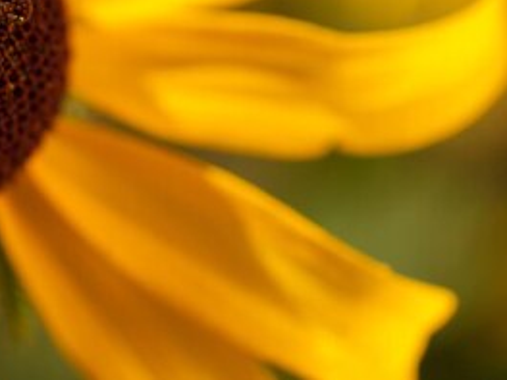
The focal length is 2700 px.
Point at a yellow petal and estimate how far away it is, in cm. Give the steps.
Pixel: (295, 80)
Endpoints: (72, 83), (504, 76)
Apparent size = √((504 − 72)² + (83 − 76)²) = 432 px
Actual size ≈ 2.0 cm
Distance from the camera = focal length × actual size / apparent size = 2700 × 2.0 / 432 = 12.5 cm
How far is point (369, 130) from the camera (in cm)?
12.4
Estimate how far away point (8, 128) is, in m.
0.119
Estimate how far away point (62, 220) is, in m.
0.126
